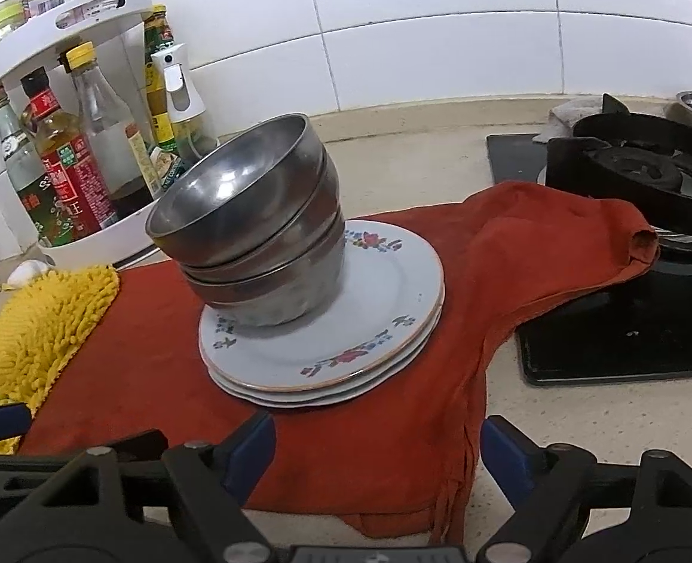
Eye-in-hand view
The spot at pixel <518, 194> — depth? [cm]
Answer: Approximately 35.5cm
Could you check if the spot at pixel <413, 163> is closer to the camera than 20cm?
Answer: No
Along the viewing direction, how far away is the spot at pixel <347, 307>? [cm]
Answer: Approximately 29.8cm
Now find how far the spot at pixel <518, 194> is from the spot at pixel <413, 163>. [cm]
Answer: Approximately 20.7cm
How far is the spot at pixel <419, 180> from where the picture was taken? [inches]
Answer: Approximately 19.6in
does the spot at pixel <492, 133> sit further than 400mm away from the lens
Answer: Yes
